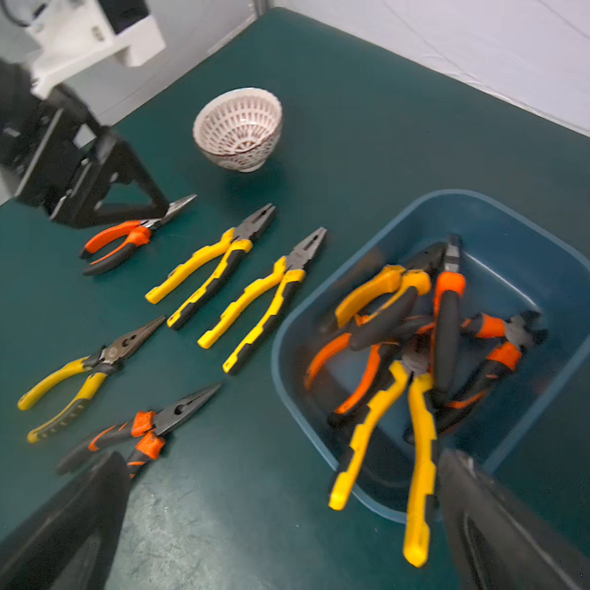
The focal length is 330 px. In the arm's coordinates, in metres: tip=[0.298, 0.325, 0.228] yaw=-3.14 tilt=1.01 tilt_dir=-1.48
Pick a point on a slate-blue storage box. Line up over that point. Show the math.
Slate-blue storage box: at (507, 214)
Where the gripper would land: (313, 493)
Gap right in the picture: about 0.186 m
Gap up in the picture: about 0.203 m
Picture right, in the arm's axes = (cos(yaw), sin(yaw)) = (cos(-3.14), sin(-3.14)) = (-1.000, -0.002)
Picture up, in the arm's axes = (-sin(yaw), cos(yaw)) = (0.002, -1.000)
Move = gap right * picture right + gap up * picture up = 0.186 * (-1.000, -0.002) + 0.203 * (0.002, -1.000) = (-0.186, -0.203) m
Target = tip + move = (0.298, 0.325) + (-0.186, -0.203) = (0.112, 0.122) m
Length of the move = sqrt((-0.186)^2 + (-0.203)^2) = 0.275 m
Lined up already (within 0.02 m)? 0.275 >= 0.02, so no
